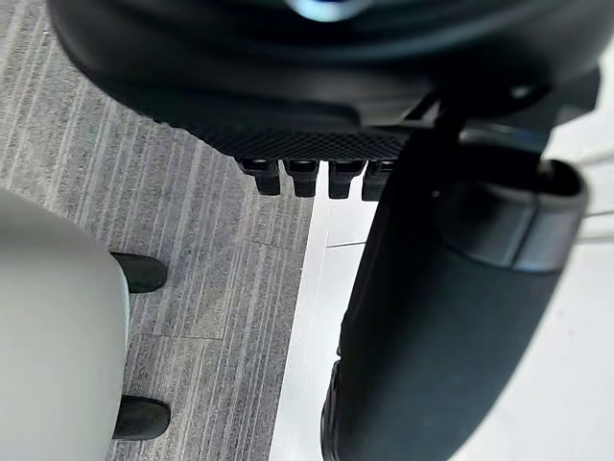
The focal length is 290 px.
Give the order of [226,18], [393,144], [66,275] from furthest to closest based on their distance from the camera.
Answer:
[66,275] → [393,144] → [226,18]

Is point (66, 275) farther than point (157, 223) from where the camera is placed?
No

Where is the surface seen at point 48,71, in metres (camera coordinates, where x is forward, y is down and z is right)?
(0.469, -0.290, -0.458)

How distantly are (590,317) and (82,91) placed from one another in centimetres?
75.1

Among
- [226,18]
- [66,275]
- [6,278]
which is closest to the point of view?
[226,18]

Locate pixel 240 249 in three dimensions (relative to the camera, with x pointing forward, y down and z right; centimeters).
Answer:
(59.9, 1.1, -16.8)

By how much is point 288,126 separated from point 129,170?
577 millimetres

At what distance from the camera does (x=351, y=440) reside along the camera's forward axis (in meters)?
0.062

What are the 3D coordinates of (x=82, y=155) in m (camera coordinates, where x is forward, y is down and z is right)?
(0.484, -0.151, -0.406)

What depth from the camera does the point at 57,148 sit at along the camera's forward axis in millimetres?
469

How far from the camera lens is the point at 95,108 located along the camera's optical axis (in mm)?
496

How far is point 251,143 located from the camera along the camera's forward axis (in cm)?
7.8

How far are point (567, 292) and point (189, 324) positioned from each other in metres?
0.564

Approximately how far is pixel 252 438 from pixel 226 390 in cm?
12.1

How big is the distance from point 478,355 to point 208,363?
609mm

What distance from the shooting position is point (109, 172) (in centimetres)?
50.1

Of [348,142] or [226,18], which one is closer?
[226,18]

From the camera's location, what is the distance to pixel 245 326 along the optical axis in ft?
1.956

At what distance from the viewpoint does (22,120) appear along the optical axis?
0.450 metres

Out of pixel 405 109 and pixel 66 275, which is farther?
pixel 66 275

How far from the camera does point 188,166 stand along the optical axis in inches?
22.03

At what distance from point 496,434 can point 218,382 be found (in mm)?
487

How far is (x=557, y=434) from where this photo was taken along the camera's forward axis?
0.220 meters
